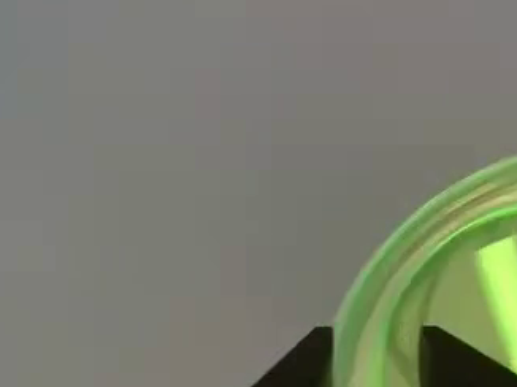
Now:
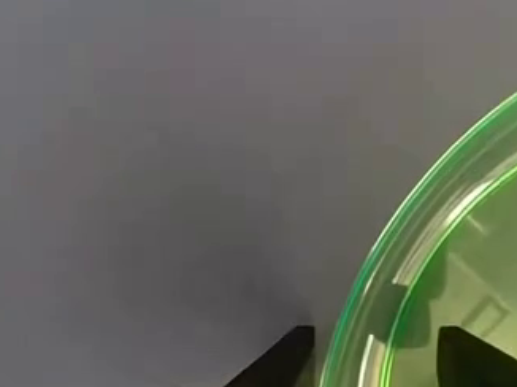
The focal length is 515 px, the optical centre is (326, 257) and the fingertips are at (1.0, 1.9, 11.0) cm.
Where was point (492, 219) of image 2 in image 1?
[445, 265]
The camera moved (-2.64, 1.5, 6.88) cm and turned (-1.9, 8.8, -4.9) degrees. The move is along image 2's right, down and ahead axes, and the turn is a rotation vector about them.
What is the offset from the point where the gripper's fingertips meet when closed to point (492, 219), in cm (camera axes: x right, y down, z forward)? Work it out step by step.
In image 1: (445, 265)
Lens distortion: small
With the camera's turn undone = (445, 265) rotated by (1.9, -8.8, 4.9) degrees = (364, 254)
Disparity in x = 364 - 492 = -128 px
Pixels from centre = 364 - 326 = 38 px
Depth = (focal length × move right - pixels from centre × move ahead) / disparity = (515 × (-2.64) - 38 × 6.88) / (-128) = (-1359.6 - 261.44) / (-128) = -1621.04 / (-128) = 12.7 cm
Right of the camera = (x - centre x) × depth / focal length = (492 - 326) × 12.7 / 515 = 4.1 cm
Down from the camera = (y - centre y) × depth / focal length = (219 - 257) × 12.7 / 515 = -0.9 cm
From the fingertips = (right, down, depth) - fingertips = (4.1, -0.9, 12.7) - (1.0, 1.9, 11.0) = (3.1, -2.8, 1.7) cm
Between the fingers? no
